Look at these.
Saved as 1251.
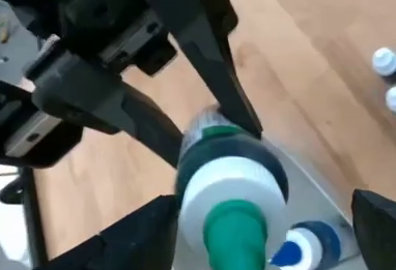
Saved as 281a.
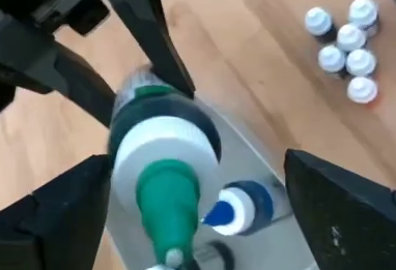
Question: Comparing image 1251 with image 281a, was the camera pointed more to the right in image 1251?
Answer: No.

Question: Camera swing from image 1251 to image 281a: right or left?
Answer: Right.

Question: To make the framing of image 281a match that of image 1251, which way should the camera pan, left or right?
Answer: Left.

